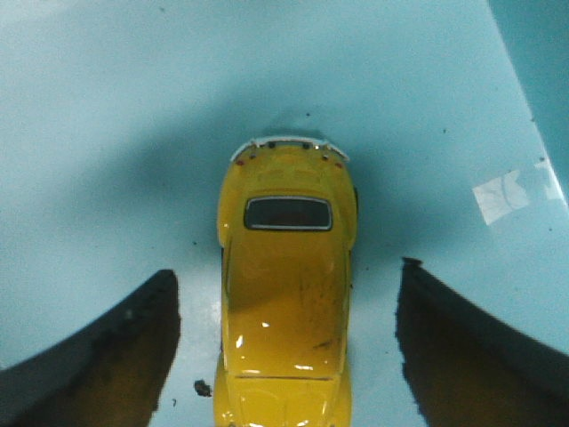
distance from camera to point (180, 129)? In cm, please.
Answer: 15.5 centimetres
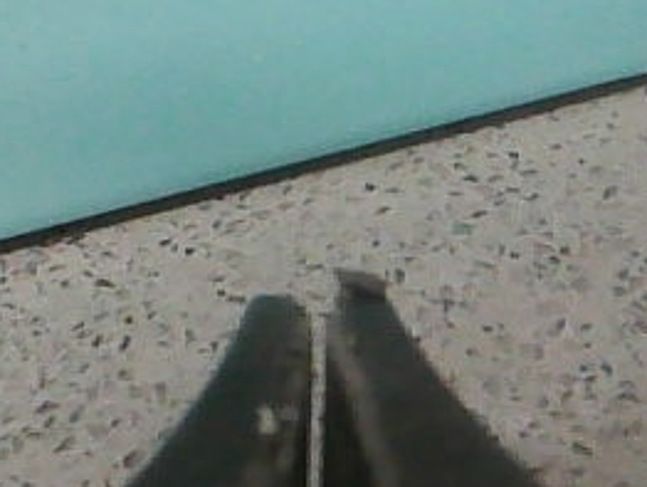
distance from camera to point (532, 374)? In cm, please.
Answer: 17.1 centimetres
